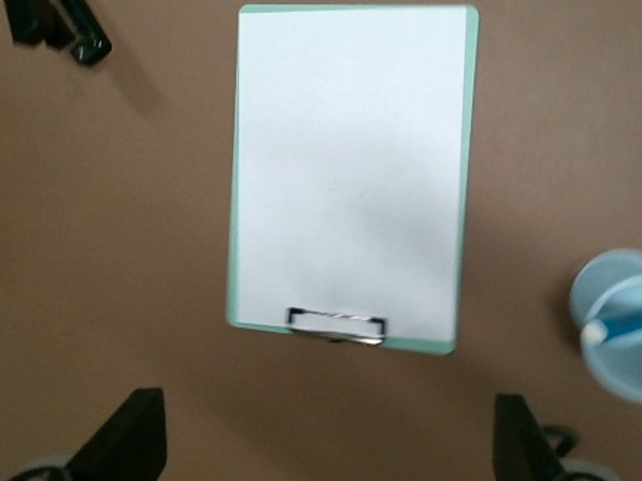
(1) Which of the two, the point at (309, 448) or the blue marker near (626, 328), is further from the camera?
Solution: the point at (309, 448)
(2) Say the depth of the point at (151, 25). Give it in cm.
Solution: Roughly 55.2 cm.
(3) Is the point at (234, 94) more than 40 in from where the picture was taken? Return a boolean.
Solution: False
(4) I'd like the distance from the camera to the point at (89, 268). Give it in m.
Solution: Roughly 0.613 m from the viewpoint.
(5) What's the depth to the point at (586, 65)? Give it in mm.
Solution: It's 441 mm away.
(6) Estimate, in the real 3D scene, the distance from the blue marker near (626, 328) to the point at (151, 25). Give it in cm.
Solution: About 50.0 cm.
